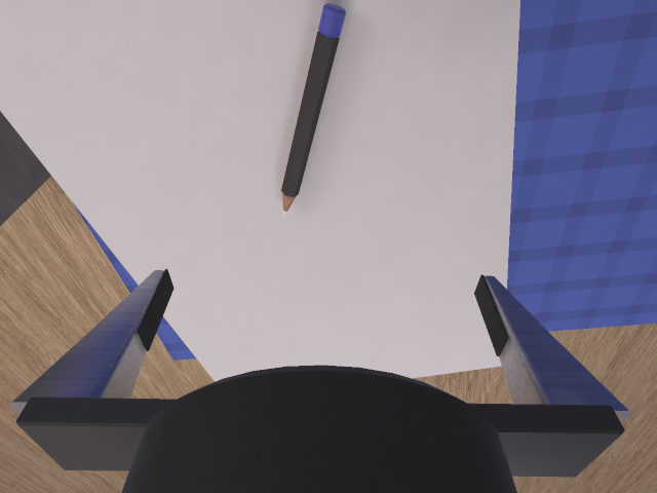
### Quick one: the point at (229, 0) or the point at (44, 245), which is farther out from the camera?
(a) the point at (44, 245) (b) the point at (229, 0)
(a) the point at (44, 245)

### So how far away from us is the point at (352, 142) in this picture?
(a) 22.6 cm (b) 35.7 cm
(a) 22.6 cm

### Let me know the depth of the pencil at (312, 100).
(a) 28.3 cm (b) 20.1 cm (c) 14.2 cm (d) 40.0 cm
(b) 20.1 cm

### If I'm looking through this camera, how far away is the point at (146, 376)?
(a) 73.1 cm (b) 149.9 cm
(b) 149.9 cm

